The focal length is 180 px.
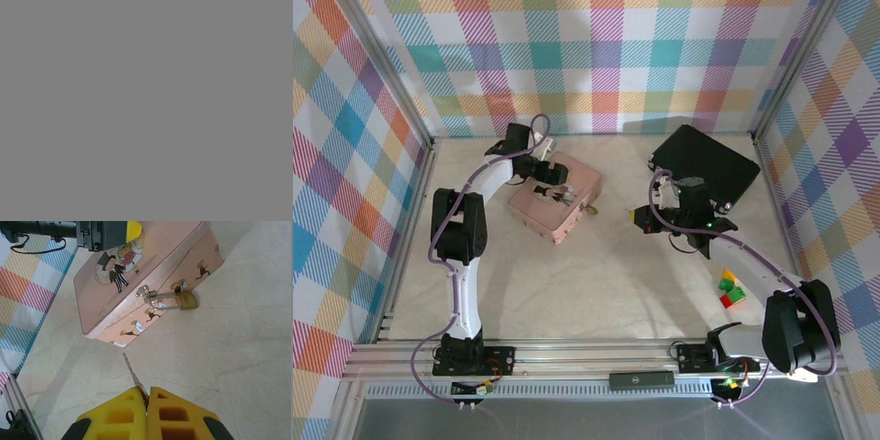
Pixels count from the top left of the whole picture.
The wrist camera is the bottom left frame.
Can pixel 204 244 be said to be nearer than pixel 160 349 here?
Yes

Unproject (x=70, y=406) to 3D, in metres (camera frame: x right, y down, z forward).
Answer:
(-0.162, 0.166, 0.393)

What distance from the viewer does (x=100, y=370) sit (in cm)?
37.0

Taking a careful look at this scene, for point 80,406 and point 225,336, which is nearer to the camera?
point 225,336

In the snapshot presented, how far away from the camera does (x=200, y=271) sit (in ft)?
0.881

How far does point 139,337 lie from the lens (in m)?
0.331

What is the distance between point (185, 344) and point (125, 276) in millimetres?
138

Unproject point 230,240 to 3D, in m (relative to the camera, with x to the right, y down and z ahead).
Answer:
(0.138, -0.144, 0.280)

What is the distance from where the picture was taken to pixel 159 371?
0.283 meters

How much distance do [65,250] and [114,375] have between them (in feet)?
1.975

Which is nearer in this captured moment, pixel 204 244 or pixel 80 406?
pixel 204 244

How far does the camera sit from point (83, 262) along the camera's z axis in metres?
0.596

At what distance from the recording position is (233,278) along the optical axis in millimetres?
257

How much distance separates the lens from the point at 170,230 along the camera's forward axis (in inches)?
9.58

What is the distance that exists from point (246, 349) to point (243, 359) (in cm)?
1.2

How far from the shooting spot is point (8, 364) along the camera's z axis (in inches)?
26.36

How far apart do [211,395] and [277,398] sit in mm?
68
